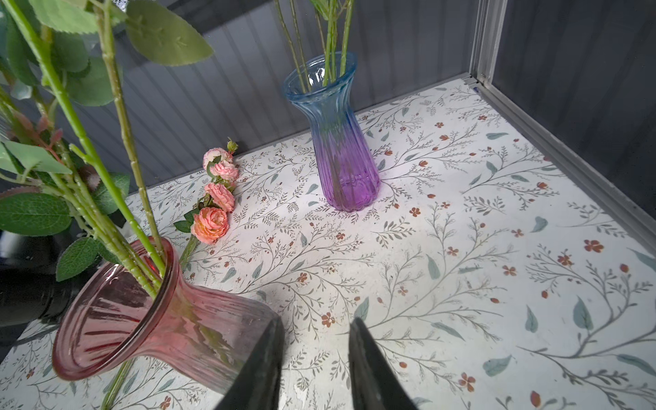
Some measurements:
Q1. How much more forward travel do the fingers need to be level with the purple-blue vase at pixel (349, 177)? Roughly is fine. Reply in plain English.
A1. Along the tool axis, the purple-blue vase at pixel (349, 177) sits beyond the tool tip by 27 cm.

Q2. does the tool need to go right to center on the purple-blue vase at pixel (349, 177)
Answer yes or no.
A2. Yes.

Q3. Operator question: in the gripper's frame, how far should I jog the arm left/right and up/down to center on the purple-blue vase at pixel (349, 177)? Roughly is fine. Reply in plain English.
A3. The in-plane displacement from the gripper axis to the purple-blue vase at pixel (349, 177) amounts to 6 cm right and 4 cm down.

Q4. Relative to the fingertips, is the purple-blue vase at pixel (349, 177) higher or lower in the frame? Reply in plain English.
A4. The purple-blue vase at pixel (349, 177) is higher in the frame.

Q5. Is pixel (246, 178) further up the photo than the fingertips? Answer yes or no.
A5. Yes.

